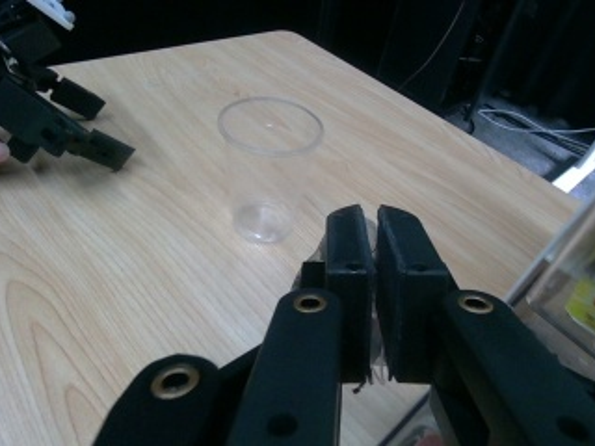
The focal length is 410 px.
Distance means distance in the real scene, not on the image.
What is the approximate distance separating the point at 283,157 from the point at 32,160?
0.782ft

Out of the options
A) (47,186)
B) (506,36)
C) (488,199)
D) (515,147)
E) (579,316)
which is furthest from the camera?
(515,147)

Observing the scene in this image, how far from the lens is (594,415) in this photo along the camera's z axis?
45 mm

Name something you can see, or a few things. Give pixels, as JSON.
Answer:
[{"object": "clear plastic cup", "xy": [268, 168]}]

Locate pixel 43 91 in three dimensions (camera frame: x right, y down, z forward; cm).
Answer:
(-22.3, -11.6, 37.2)

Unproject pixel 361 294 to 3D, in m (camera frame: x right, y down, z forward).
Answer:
(0.013, 0.014, 0.079)

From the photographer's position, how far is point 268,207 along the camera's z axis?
292mm

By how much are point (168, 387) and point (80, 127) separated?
0.31 metres

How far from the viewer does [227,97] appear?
474 mm

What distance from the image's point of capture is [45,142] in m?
0.29

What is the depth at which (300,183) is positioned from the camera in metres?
0.29

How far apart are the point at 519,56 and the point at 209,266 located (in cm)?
214.4

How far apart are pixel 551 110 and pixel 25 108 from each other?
2.21m

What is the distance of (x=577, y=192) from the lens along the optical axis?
153.0 centimetres

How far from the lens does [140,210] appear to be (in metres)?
0.33

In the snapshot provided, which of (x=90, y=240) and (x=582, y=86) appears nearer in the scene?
(x=90, y=240)

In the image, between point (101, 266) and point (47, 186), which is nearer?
point (101, 266)

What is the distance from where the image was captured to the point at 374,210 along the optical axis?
1.200ft
